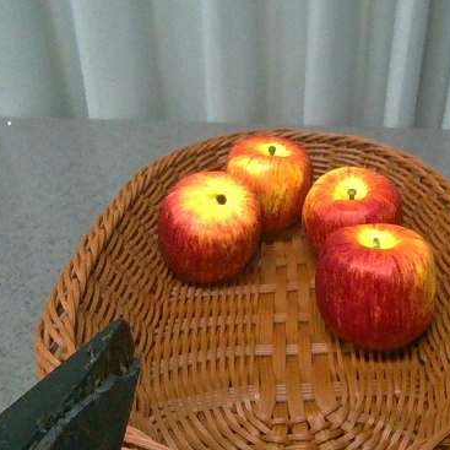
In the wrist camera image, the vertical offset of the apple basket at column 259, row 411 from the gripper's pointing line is 14 centimetres down.
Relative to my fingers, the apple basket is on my left.
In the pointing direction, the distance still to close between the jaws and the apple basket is 9 centimetres.
